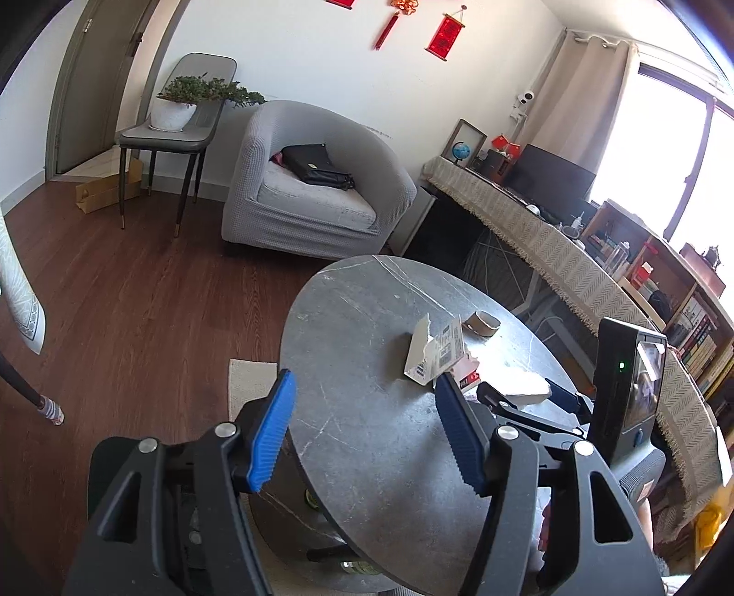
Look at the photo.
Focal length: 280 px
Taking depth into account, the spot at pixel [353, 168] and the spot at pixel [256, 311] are 81 centimetres apart.
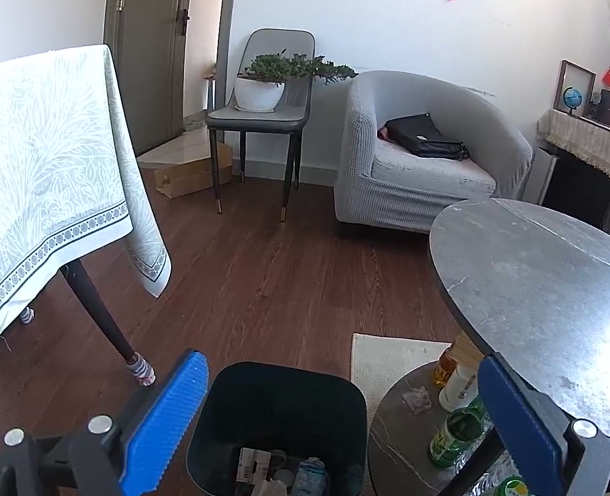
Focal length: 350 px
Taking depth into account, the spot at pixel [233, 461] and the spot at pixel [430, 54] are 179 centimetres apart.
